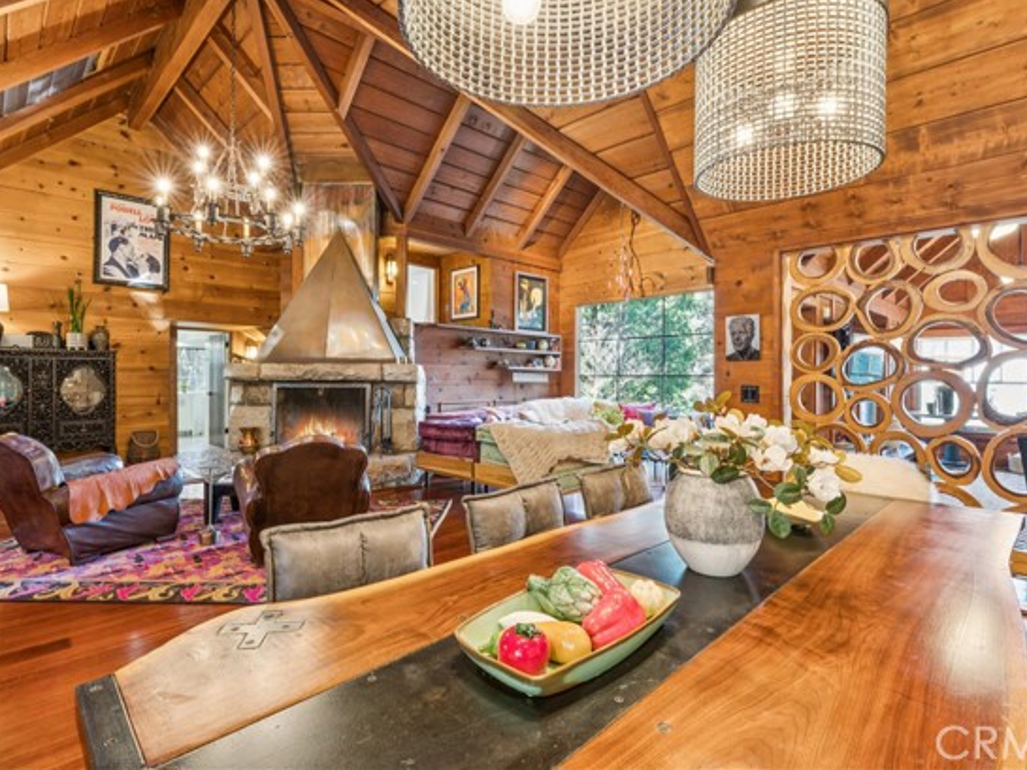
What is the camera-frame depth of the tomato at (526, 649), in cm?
89.5
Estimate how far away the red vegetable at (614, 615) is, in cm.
103.0
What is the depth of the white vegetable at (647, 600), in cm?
111.5
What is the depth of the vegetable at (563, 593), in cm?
110.7
